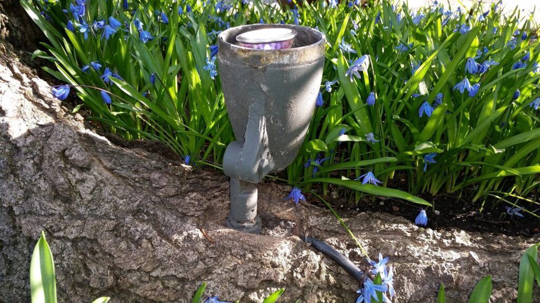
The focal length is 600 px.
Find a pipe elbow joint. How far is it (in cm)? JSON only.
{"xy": [246, 162], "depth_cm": 61.5}
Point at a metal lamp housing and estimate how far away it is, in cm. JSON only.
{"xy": [266, 110], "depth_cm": 59.8}
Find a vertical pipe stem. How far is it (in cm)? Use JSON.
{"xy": [243, 207], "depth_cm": 68.7}
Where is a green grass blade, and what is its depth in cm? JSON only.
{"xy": [370, 190], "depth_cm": 71.7}
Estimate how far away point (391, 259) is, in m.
0.685
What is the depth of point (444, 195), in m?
0.839
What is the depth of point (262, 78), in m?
0.575
